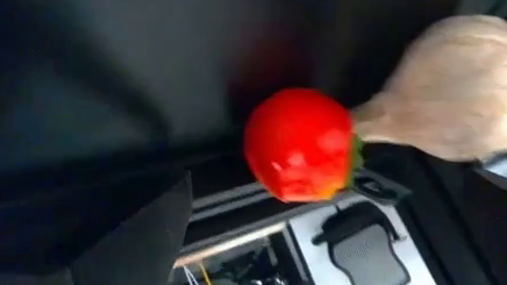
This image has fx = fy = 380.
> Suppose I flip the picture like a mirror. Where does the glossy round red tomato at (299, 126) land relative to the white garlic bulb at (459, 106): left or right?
Right
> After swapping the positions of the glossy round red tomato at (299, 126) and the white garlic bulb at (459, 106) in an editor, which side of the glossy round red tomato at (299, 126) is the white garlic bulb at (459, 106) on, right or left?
Left
